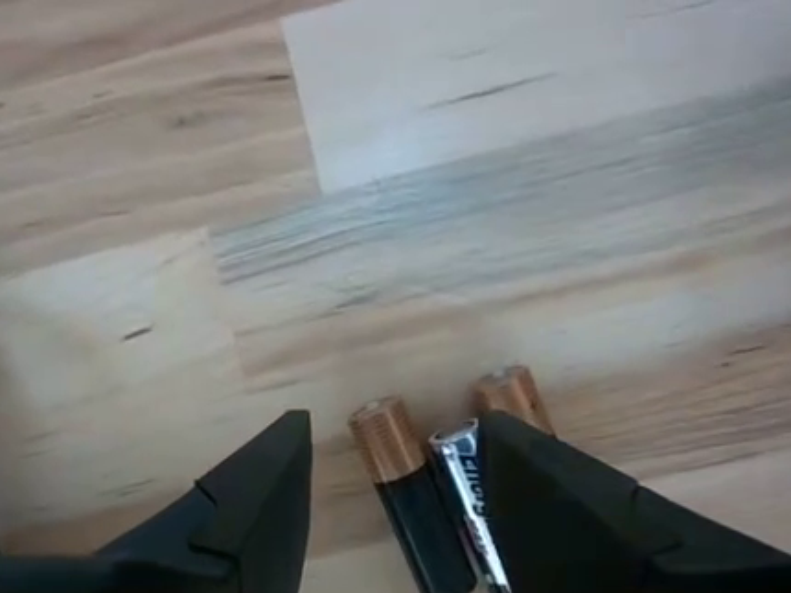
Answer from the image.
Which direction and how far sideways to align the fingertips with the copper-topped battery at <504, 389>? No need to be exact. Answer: 3 cm to the right.
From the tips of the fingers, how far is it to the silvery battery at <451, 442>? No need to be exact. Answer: 3 cm.
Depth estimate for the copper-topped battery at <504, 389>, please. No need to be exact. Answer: 13 cm.
